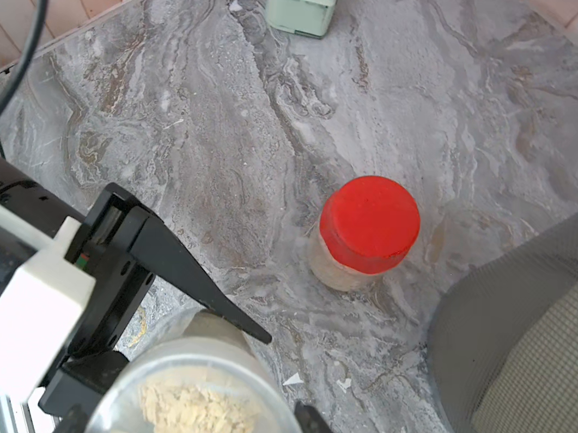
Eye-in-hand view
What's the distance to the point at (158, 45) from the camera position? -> roughly 51.3 centimetres
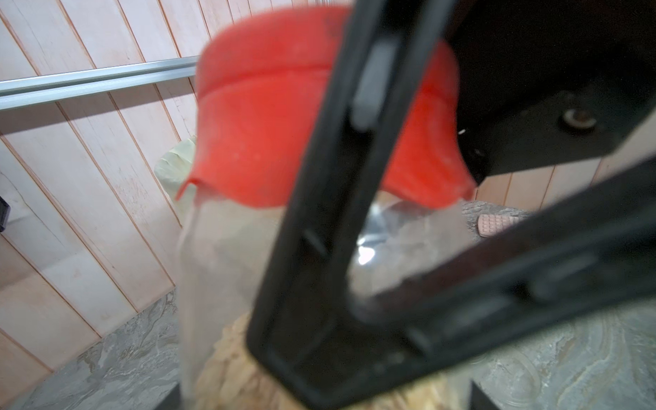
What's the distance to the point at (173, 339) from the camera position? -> roughly 40.1 centimetres
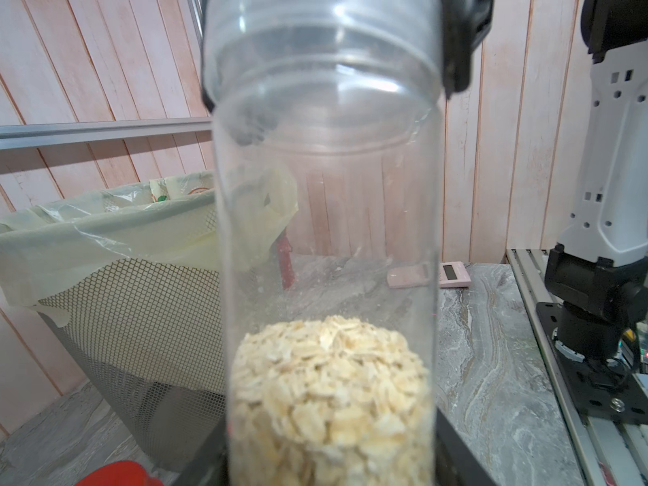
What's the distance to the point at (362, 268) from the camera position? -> roughly 7.1 centimetres
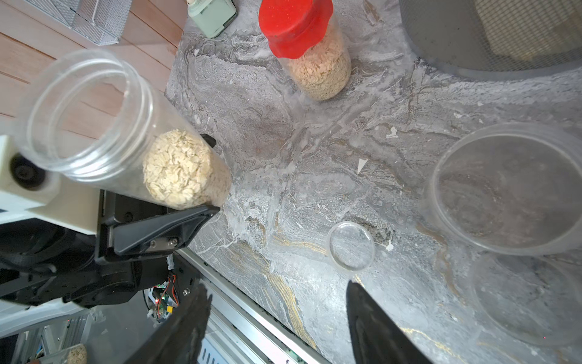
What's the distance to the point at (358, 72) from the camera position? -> roughly 28.0 centimetres
